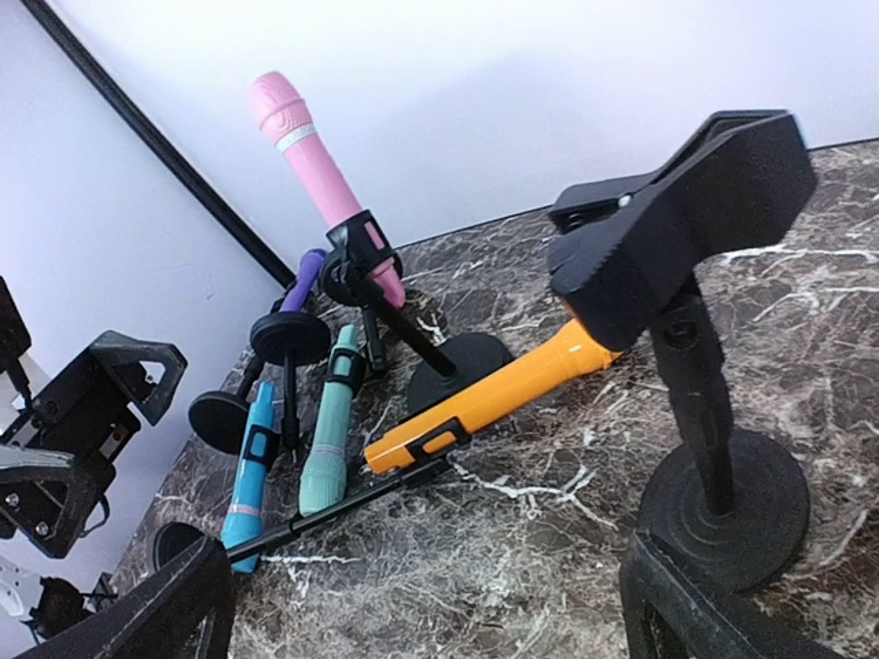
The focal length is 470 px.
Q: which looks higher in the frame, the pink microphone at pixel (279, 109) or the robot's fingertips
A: the pink microphone at pixel (279, 109)
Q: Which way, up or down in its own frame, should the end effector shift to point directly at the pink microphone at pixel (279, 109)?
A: up
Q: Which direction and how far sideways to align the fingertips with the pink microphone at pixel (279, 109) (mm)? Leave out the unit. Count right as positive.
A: -122
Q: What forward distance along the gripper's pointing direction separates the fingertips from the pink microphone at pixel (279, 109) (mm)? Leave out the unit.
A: 324
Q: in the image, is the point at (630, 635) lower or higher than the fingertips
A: lower
